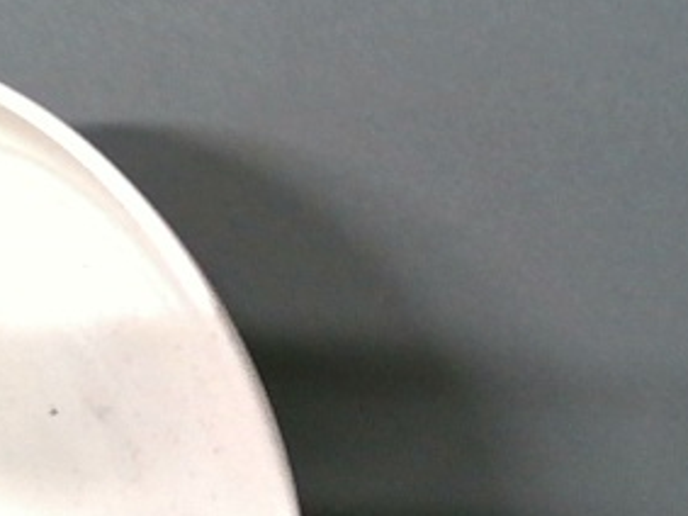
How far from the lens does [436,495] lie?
207 mm

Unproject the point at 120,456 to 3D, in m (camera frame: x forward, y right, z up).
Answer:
(0.187, -0.045, -0.040)

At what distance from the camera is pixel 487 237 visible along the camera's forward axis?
195mm

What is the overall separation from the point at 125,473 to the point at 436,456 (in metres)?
0.067

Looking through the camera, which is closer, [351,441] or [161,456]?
[161,456]

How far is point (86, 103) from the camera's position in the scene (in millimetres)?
218

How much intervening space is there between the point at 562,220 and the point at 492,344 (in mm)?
30

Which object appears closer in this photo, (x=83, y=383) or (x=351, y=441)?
(x=83, y=383)

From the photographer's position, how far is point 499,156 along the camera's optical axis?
192 millimetres

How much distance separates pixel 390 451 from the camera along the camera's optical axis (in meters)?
0.209

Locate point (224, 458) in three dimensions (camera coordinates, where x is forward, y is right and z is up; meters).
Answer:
(0.179, -0.023, -0.039)

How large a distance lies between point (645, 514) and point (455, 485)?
40 mm

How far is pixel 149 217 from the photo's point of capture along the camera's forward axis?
5.92 inches

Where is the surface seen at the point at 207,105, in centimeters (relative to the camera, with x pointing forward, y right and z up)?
(20.9, -3.0, 3.3)

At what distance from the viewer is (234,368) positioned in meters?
0.148

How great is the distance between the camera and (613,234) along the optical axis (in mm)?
188

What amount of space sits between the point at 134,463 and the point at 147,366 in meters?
0.021

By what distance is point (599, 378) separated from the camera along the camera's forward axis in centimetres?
19.3

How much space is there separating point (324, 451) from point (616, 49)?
106 millimetres

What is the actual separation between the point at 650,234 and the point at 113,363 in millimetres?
109

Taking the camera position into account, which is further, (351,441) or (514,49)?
(351,441)
